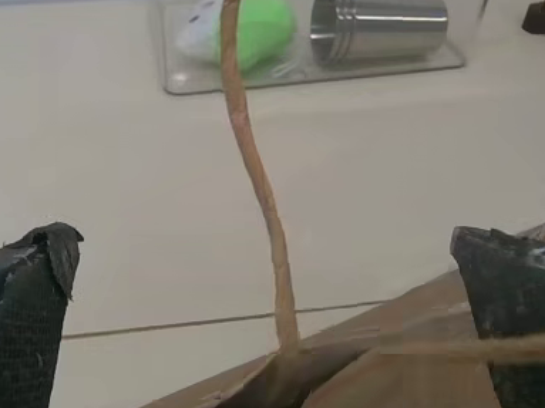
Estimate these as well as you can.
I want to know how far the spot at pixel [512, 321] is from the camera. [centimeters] 8.7 cm.
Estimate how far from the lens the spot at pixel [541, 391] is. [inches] 3.1 in.
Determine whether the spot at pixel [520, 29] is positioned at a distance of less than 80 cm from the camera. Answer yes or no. Yes.
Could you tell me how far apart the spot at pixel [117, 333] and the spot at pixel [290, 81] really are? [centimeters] 24.7 cm.
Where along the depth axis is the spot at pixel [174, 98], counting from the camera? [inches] 16.8 in.
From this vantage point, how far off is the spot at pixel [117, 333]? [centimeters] 26.7 cm.
